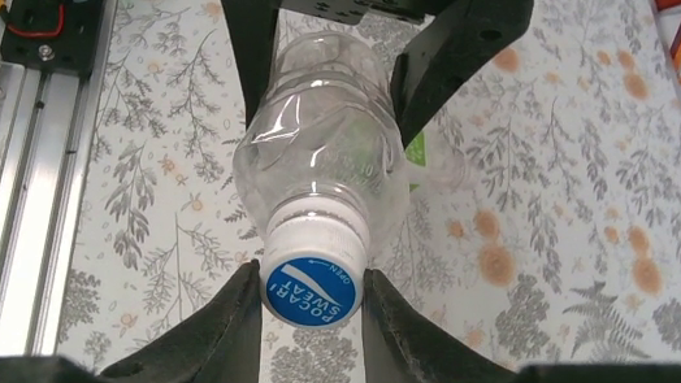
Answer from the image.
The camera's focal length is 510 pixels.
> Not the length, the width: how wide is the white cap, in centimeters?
2.8 cm
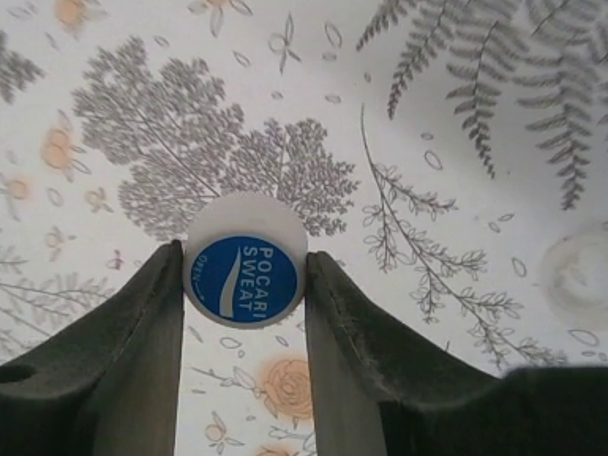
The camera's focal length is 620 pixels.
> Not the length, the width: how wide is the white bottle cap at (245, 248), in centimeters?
2.5 cm
